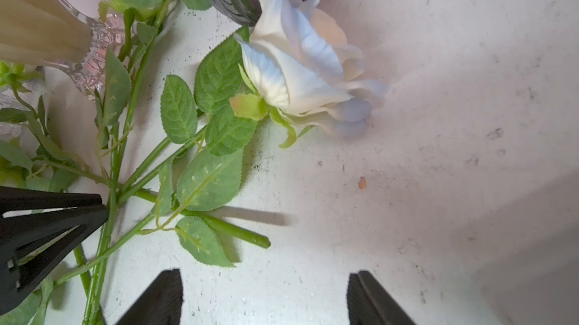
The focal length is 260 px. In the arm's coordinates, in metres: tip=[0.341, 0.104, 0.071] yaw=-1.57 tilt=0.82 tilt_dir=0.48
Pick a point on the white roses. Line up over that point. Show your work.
White roses: pixel (295, 70)
Going straight down, the gripper lands at: (319, 257)
Offset right in the picture ≈ 0.009 m (measured parallel to the ground, though from here the point appears left of the landing spot)
Offset up in the picture ≈ 0.083 m
Picture right, in the arm's axes = (cos(yaw), sin(yaw)) = (cos(-1.57), sin(-1.57)) = (0.001, -1.000)
Picture up, in the arm's axes = (-sin(yaw), cos(yaw)) = (1.000, 0.001)
Move = offset right × picture right + offset up × picture up = 0.009 × (0.001, -1.000) + 0.083 × (1.000, 0.001) = (0.083, -0.009) m
New position = tip + move = (0.341, 0.104) + (0.083, -0.009) = (0.424, 0.095) m
Length of the move = √(0.083² + (-0.009)²) = 0.083 m
Already lined up (within 0.02 m)? 0.083 ≥ 0.02, so no
